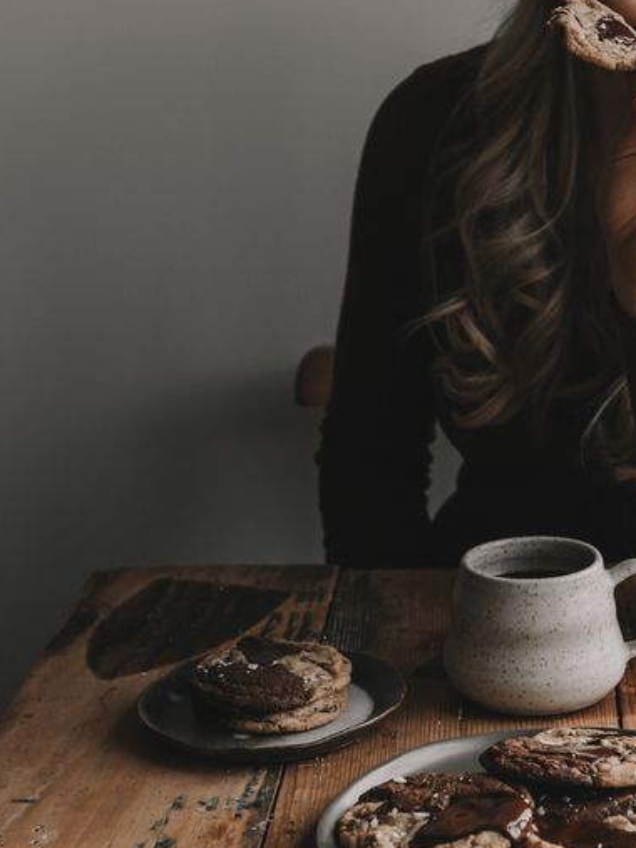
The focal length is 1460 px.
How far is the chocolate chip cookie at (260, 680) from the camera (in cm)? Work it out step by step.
Opposite edges: (188, 683), (351, 683)
True size ≈ 10.9 cm
Size in pixels = 351 − 188 = 163 px
Depth = focal length × true size ÷ size in pixels = 1460 × 10.9 ÷ 163 = 97.6 cm
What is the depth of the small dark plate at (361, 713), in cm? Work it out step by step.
Opposite edges: (135, 713), (403, 701)
True size ≈ 18.2 cm
Size in pixels = √((403 − 135)² + (713 − 701)²) = 268 px
Depth = focal length × true size ÷ size in pixels = 1460 × 18.2 ÷ 268 = 99.1 cm
